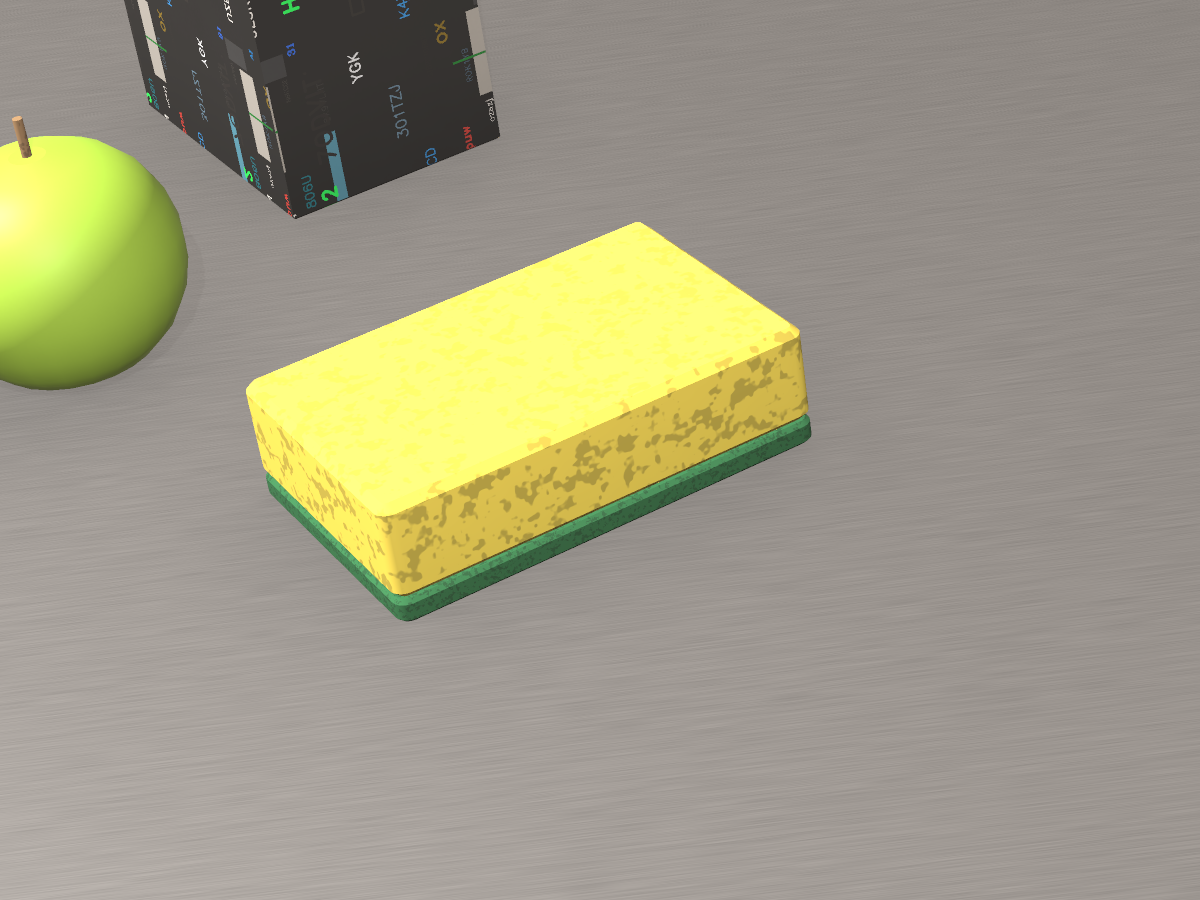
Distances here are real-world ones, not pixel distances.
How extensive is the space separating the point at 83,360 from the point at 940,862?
270mm

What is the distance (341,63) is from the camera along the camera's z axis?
0.804 meters

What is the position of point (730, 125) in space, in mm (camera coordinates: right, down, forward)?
(36, -89, 828)

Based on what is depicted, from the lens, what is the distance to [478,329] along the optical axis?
69.4 cm

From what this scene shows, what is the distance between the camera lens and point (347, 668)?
0.643 meters

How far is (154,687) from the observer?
647mm

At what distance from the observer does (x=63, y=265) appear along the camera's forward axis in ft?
2.359

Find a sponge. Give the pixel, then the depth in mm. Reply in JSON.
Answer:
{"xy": [528, 417], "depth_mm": 659}

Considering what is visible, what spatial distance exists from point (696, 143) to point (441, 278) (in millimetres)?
89

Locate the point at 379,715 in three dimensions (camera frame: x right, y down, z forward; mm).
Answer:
(-46, 55, 628)

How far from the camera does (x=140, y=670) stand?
2.141 ft

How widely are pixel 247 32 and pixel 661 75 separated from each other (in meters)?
0.130

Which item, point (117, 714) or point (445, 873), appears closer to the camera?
point (445, 873)

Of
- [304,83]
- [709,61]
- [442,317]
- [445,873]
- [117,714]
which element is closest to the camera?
[445,873]

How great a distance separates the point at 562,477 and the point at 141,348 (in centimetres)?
13.8

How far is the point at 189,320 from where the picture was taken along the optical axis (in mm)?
778

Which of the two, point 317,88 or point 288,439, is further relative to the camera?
point 317,88

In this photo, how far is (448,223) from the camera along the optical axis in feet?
2.636
